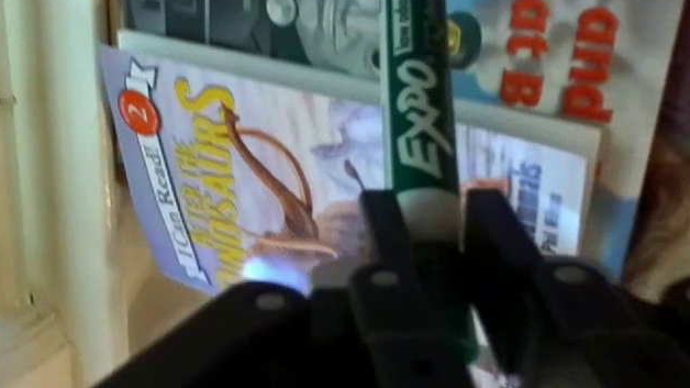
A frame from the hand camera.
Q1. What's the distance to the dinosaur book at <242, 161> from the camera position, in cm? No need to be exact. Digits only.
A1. 36

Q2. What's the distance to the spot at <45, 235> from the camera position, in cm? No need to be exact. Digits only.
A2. 44

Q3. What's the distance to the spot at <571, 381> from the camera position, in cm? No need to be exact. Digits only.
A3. 11

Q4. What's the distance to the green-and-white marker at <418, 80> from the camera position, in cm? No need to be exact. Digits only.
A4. 18

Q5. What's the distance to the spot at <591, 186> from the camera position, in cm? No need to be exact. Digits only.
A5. 30

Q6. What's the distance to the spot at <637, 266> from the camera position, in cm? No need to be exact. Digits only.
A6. 31

